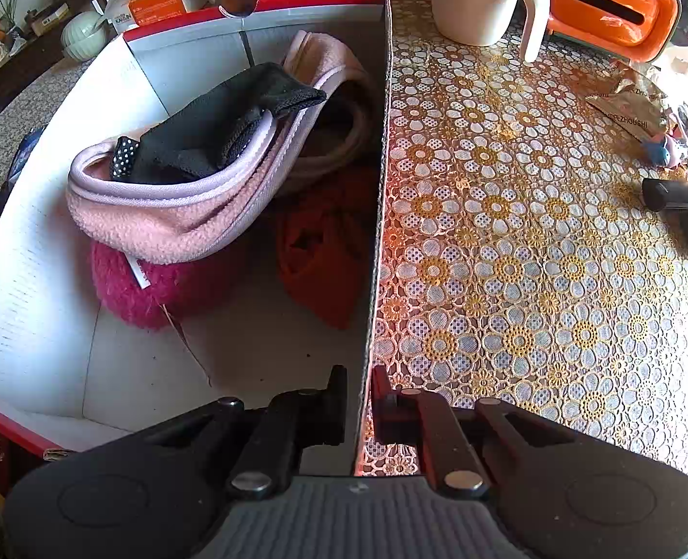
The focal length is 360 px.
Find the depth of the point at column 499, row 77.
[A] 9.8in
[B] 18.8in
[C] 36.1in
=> [A]
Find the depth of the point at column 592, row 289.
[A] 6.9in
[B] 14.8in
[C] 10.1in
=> [A]
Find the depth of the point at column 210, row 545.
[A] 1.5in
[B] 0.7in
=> [A]
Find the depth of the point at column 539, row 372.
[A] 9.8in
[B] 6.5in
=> [B]
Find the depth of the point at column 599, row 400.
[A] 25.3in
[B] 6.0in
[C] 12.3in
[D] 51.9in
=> [B]
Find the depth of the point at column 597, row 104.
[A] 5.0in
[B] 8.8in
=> [B]
